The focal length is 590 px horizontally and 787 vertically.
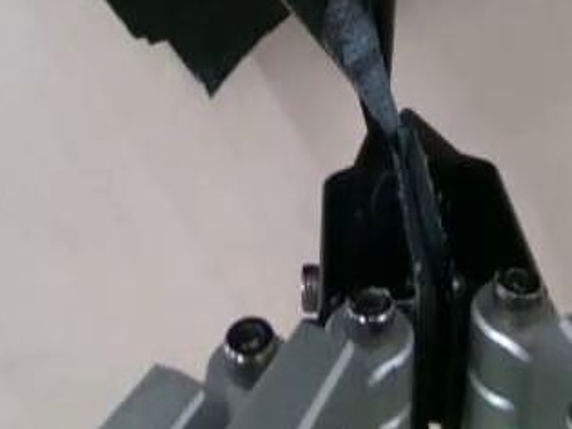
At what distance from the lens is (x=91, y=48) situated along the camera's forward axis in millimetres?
314

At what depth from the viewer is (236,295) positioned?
401 mm

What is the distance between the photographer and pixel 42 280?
0.434m

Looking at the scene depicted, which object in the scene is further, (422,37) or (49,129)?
(49,129)

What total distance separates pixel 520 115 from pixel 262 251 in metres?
0.168

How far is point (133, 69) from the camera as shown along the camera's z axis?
0.316 m

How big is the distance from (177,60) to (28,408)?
338 mm

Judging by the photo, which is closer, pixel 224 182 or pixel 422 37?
pixel 422 37

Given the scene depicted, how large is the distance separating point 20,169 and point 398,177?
32.1 cm

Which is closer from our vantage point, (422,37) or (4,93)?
(422,37)

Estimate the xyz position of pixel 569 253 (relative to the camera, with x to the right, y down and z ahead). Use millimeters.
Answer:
(160, 17, 320)

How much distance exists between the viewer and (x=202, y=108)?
1.053ft

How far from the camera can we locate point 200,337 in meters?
0.435

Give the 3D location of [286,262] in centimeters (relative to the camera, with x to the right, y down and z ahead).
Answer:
(0.1, 2.2, 37.4)

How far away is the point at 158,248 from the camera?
391 mm

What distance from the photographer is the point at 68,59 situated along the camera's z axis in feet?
1.052

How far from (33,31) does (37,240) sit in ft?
0.434

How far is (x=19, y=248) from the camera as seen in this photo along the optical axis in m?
0.419

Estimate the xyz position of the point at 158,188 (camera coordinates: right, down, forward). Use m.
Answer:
(-0.075, -0.013, 0.361)

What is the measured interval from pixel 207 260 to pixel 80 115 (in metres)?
0.103

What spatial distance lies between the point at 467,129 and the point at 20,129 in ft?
0.846
